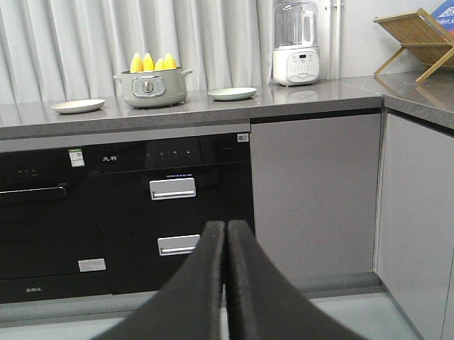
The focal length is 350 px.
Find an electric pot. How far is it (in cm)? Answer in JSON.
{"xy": [161, 88], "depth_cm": 128.4}
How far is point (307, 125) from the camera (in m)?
1.245
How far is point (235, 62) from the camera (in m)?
1.802
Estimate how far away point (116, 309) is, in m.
1.480
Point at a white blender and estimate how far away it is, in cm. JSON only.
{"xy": [295, 53], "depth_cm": 157.8}
